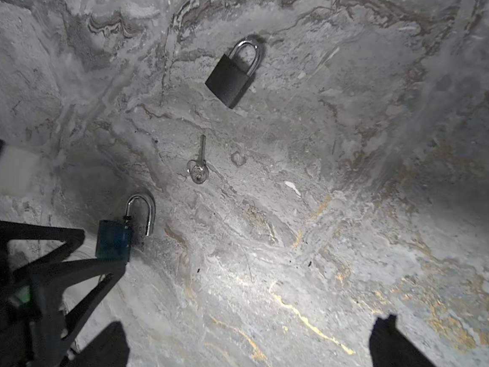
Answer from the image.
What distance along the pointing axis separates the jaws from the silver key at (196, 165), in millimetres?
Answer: I'd say 167 millimetres.
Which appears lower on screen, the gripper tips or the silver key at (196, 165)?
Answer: The gripper tips are lower in the photo.
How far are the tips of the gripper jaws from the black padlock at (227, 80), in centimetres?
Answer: My estimate: 18.0 centimetres.
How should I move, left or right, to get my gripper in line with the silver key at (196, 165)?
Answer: left
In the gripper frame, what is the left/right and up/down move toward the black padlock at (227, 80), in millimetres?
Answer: Shift 14 millimetres left and 48 millimetres up.
